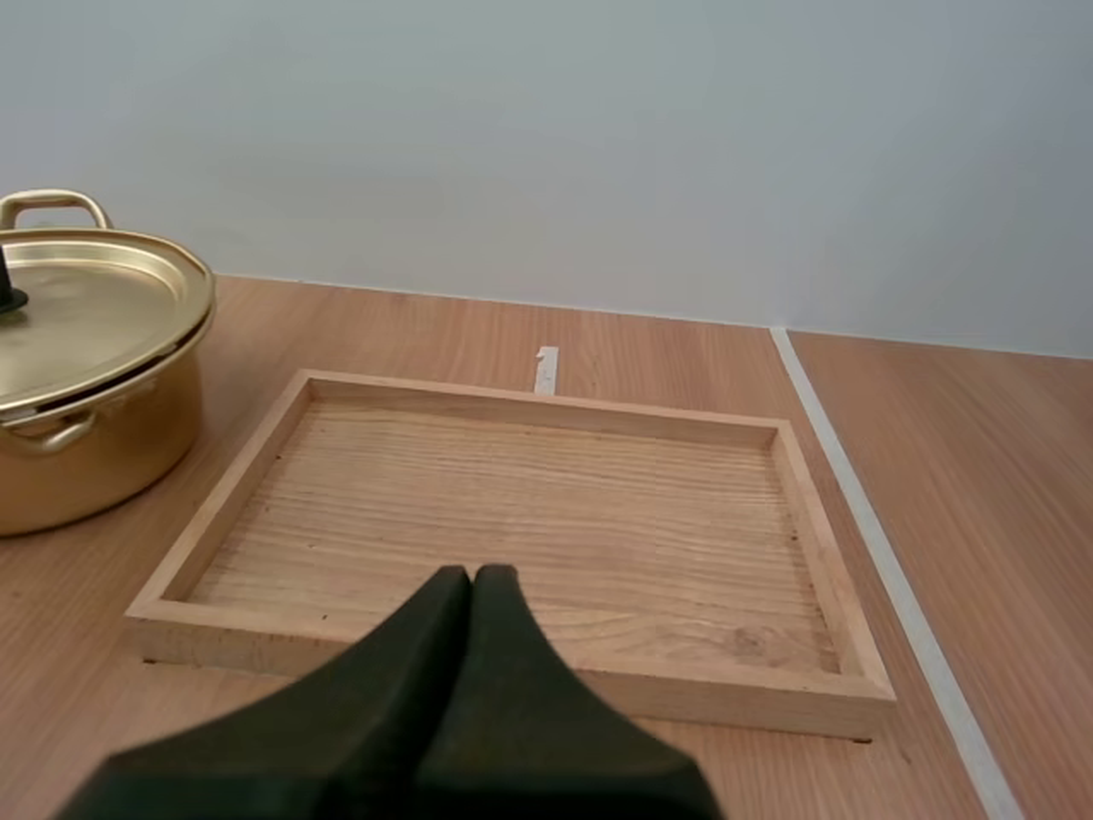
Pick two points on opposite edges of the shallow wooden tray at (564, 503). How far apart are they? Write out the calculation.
Actual span ≈ 26.1 cm
Opposite edges: (198, 512), (851, 583)
Span in the image = √((851 − 198)² + (583 − 512)²) = 657 px
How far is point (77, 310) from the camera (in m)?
0.28
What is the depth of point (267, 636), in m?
0.23
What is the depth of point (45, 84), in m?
0.42
